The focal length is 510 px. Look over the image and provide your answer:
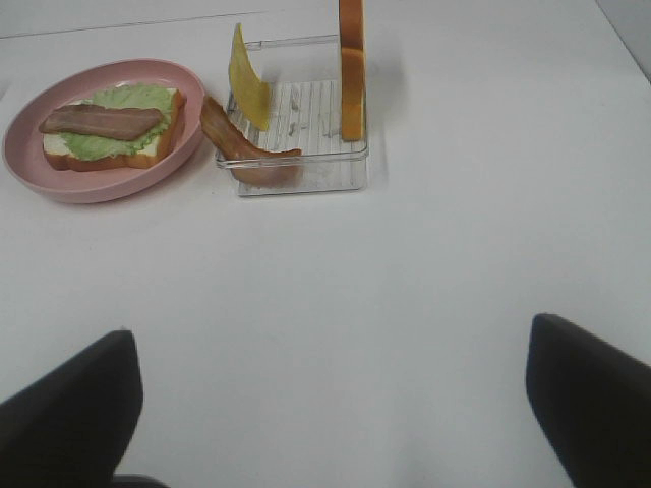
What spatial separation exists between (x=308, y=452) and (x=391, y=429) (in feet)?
0.179

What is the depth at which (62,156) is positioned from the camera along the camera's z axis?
0.502 meters

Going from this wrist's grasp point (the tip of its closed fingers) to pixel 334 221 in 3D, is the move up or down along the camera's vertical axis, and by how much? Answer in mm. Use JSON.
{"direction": "up", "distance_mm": 35}

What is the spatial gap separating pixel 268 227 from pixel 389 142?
0.149 meters

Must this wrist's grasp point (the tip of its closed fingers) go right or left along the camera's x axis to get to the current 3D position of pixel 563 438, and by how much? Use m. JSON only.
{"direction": "right", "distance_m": 0.049}

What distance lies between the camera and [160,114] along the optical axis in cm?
51.7

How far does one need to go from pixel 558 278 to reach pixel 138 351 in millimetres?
320

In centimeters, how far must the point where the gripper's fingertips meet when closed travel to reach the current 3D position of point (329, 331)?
26.1

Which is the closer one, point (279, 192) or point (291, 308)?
point (291, 308)

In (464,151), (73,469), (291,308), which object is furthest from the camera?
(464,151)

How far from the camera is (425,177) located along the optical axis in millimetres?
465

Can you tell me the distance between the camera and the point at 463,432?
32.3cm

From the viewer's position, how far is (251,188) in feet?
1.540

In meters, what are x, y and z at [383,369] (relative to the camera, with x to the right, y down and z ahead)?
(0.041, 0.100, 0.354)

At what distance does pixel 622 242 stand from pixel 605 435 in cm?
35.7

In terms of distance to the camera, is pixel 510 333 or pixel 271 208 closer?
pixel 510 333

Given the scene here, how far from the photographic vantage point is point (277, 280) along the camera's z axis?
41.1 centimetres

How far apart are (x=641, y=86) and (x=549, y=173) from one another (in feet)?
0.519

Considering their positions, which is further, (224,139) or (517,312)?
(224,139)

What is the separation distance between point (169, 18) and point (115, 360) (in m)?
0.689

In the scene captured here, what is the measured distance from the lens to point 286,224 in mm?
447

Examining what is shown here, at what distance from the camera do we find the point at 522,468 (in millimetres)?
307

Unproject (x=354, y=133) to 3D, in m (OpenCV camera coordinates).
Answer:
(0.028, -0.089, 0.494)

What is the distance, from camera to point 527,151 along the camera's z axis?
471 millimetres

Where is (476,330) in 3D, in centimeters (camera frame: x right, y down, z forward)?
(10.8, 7.6, 36.5)

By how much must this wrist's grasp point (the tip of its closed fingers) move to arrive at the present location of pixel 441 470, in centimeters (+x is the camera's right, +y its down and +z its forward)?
(7.0, 11.7, 19.0)

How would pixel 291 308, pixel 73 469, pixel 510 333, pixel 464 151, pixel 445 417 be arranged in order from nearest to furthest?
pixel 73 469
pixel 445 417
pixel 510 333
pixel 291 308
pixel 464 151
